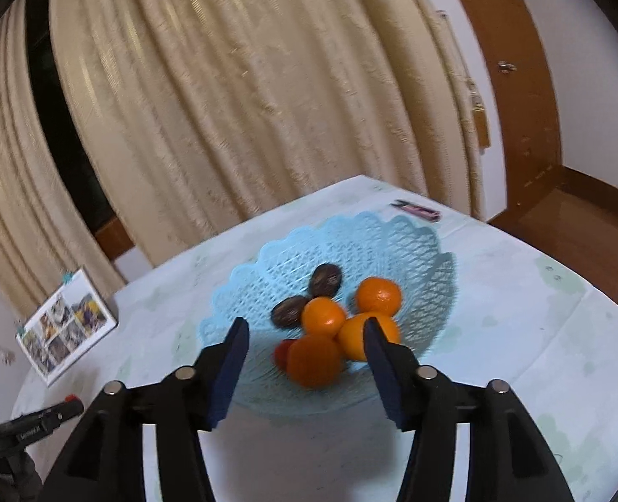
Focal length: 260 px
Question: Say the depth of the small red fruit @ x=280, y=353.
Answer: ~19.5 cm

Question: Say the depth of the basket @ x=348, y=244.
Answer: ~28.2 cm

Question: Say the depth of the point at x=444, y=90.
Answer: ~65.3 cm

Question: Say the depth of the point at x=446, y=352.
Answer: ~16.3 cm

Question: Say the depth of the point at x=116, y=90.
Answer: ~45.0 cm

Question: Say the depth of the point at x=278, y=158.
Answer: ~68.4 cm

